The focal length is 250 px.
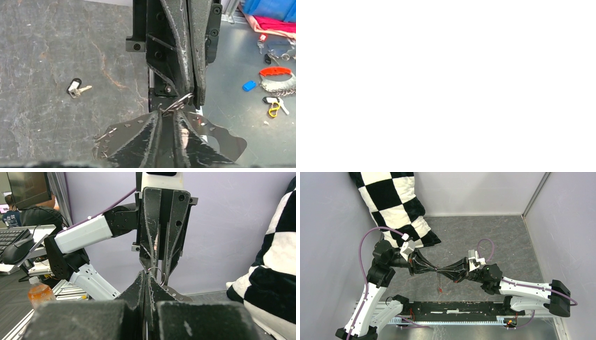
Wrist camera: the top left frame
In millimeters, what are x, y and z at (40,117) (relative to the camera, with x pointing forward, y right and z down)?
(540, -223, 70)

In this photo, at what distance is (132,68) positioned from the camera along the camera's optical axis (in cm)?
66.6

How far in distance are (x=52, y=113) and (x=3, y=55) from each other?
212mm

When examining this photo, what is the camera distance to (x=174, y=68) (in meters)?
0.173

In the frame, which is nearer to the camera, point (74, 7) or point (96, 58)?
point (96, 58)

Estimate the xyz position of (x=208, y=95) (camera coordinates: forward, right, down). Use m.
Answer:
(0.642, 0.158, 0.031)

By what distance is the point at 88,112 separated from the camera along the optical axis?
56.4cm

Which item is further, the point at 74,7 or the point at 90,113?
the point at 74,7

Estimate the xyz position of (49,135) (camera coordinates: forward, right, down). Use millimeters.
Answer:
(519, -195, 104)

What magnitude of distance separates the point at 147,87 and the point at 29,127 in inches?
10.73

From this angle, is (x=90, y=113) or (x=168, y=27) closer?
(x=168, y=27)

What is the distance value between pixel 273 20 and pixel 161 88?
1.804ft

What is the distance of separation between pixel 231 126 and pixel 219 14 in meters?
0.449

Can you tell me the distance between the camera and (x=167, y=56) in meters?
0.190

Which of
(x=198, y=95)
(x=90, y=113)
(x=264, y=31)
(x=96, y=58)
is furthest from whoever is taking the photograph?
(x=264, y=31)

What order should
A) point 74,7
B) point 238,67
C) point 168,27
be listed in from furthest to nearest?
point 74,7 → point 238,67 → point 168,27

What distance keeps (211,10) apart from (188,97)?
0.303ft

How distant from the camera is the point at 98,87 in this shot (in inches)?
24.05

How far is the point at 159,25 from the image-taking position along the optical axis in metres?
0.192

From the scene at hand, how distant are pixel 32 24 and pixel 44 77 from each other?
0.196 metres

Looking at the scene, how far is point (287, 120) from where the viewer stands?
0.626 m

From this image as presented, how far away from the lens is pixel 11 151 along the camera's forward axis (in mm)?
490

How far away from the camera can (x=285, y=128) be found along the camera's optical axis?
60.9 cm
